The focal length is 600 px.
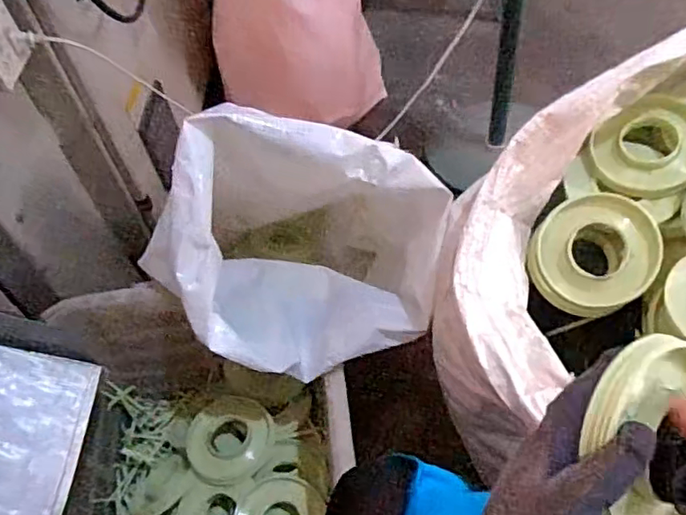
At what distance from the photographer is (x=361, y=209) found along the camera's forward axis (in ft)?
3.90

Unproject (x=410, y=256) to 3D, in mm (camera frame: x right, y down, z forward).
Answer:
(90, -2, 795)

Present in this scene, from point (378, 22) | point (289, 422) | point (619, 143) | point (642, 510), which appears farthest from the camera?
point (378, 22)

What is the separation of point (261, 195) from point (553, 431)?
0.86 metres

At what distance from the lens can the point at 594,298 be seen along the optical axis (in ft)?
2.28

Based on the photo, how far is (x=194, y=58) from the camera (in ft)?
4.31

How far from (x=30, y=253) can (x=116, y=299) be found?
0.15 m

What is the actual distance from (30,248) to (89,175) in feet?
0.48

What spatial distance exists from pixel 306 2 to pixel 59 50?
0.53 meters

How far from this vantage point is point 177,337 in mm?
1068

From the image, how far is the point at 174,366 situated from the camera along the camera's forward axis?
107.3cm

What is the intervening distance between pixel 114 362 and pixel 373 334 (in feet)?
1.62

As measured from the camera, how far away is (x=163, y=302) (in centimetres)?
104.0

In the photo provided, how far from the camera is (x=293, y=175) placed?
1.12m

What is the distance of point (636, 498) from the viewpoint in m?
0.38

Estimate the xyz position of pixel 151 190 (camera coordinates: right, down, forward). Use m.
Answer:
(-0.339, -0.118, 1.061)

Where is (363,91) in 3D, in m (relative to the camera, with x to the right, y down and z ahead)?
(0.047, -0.389, 1.412)

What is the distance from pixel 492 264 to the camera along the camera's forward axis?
0.68 meters

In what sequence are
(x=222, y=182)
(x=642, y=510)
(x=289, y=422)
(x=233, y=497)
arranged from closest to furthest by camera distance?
(x=642, y=510)
(x=233, y=497)
(x=289, y=422)
(x=222, y=182)

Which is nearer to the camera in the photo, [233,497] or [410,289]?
[410,289]

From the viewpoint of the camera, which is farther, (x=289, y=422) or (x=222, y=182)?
(x=222, y=182)

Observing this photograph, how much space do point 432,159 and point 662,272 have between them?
0.84 m

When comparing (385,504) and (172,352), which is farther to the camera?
(172,352)
